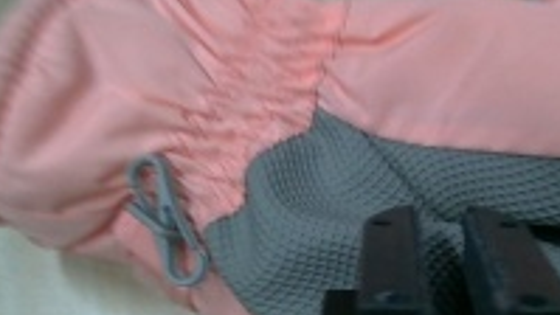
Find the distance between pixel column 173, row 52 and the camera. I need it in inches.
5.2 in
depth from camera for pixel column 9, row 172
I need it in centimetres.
12.9 cm
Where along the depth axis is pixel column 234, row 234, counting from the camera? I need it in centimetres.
12.0 cm
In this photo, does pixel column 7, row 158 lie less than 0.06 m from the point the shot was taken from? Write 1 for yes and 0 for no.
0
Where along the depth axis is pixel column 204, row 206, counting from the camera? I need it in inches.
4.8 in
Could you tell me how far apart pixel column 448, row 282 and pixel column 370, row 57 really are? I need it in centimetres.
5.3 cm
